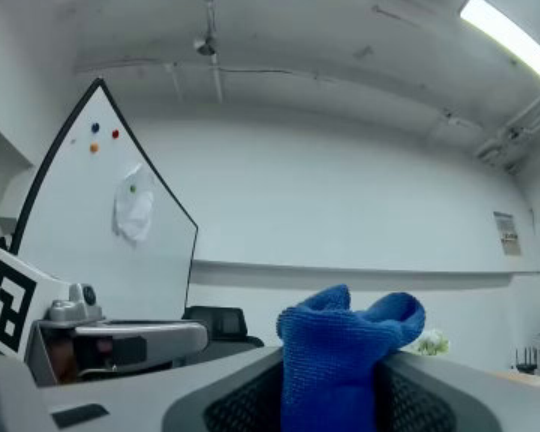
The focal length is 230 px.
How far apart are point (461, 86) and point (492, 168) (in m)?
1.413

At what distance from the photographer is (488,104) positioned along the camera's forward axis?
166.3cm

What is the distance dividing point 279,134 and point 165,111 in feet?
3.766

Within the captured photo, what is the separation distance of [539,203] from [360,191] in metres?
2.767

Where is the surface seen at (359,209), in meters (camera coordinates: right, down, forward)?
(0.737, -0.067, 1.784)

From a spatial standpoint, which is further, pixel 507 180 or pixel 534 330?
pixel 507 180

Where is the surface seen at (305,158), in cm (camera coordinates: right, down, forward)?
(29.5, -51.3, 196.4)

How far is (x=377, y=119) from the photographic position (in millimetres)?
2156

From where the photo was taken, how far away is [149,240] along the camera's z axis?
103.9 cm

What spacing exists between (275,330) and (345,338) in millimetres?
1675

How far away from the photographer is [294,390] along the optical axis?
7.6 centimetres

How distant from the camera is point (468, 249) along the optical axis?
1.640m

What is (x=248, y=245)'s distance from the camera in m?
1.653

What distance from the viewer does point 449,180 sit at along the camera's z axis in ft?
6.476

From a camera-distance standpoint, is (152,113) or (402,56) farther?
(152,113)

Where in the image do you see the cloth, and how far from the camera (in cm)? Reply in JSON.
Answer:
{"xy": [332, 419], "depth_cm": 6.7}

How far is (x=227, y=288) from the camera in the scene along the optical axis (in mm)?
1680
